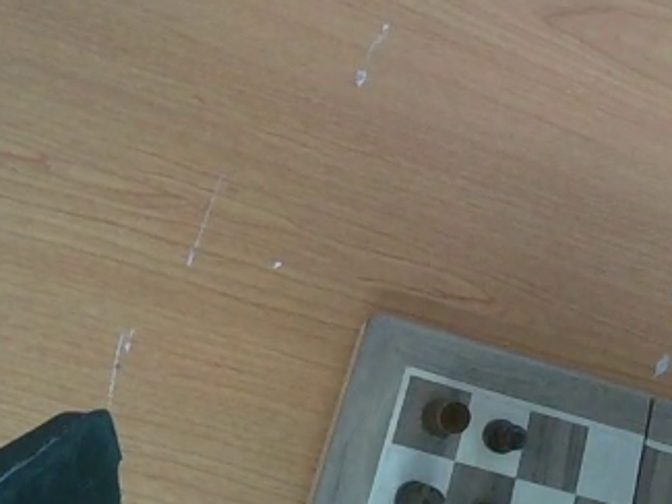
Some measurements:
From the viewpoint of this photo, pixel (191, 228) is 397 mm away.
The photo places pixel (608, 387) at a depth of 381 mm.
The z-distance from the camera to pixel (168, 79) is 409 mm.
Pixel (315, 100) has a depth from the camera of 416 mm.
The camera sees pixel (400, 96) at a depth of 422 mm.
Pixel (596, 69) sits 438 mm from the camera.
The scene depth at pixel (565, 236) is 418 mm.
